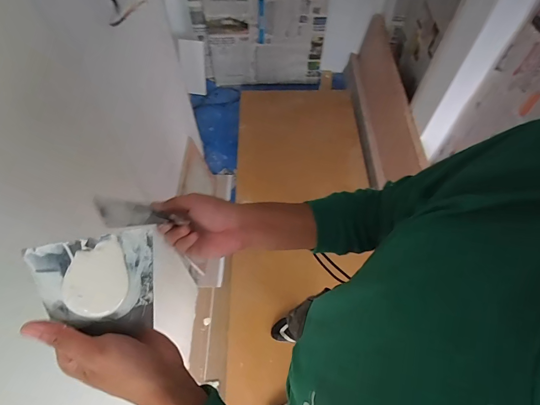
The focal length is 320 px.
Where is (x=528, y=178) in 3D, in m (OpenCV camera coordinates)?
(0.180, -0.017, 0.223)

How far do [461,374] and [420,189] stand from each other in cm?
19.0

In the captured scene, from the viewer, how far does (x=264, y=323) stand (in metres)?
1.422

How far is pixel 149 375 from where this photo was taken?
11.30 inches

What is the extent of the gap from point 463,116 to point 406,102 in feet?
1.424

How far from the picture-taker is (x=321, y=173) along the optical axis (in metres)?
2.012

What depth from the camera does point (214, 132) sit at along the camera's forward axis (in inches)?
86.09

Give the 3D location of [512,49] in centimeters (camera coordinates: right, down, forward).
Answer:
(88.3, -55.5, 118.4)

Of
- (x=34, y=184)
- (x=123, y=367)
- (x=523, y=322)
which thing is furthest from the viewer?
(x=34, y=184)

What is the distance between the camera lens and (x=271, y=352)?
1382 millimetres

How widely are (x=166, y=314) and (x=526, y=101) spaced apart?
1.688m

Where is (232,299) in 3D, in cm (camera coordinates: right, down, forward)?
(-16.9, 44.0, 143.7)

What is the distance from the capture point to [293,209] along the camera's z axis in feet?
1.453

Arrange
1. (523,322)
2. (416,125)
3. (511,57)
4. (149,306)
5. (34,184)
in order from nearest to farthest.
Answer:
(523,322) → (149,306) → (34,184) → (511,57) → (416,125)

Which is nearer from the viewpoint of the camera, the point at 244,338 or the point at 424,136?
the point at 244,338

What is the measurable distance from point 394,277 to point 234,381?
4.127 feet

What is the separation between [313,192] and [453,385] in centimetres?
182.4

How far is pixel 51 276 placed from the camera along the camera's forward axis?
0.290 m

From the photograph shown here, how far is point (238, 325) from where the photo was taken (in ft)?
4.637

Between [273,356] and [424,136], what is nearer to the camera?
[273,356]

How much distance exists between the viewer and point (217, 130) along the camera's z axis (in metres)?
2.194

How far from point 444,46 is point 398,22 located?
706mm

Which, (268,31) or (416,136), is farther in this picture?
(268,31)
